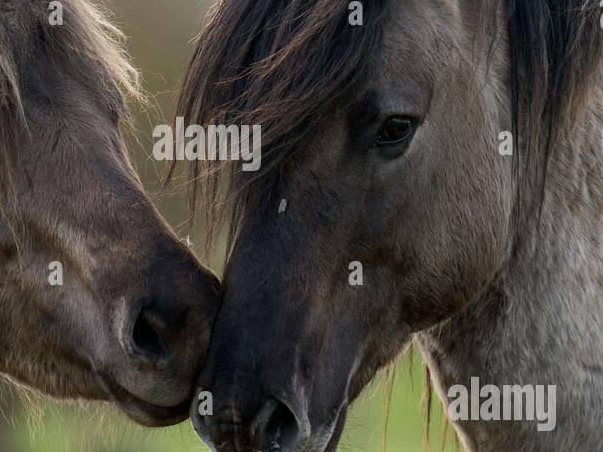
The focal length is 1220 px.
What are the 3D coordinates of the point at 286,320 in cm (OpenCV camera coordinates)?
(-5, 32, 418)

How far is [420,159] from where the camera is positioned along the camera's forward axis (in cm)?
432

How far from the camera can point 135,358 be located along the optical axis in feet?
14.0

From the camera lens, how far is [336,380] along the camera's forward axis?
428 cm

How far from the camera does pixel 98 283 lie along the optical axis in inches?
169

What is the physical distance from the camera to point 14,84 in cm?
435

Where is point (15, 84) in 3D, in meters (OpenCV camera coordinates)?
(-1.04, -0.52, 4.36)

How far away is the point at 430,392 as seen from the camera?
539cm

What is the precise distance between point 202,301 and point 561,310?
1.30 meters

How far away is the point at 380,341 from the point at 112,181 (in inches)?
44.5

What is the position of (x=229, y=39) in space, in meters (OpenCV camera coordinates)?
(-0.27, -0.71, 4.62)

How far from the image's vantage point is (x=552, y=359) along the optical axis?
14.8ft

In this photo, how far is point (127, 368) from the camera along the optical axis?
169 inches

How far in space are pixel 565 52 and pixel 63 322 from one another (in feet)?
6.88

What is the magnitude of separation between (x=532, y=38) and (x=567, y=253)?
0.80m

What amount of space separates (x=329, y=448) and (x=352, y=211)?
33.0 inches

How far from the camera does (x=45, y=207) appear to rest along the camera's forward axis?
436cm

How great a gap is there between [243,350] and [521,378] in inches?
42.6
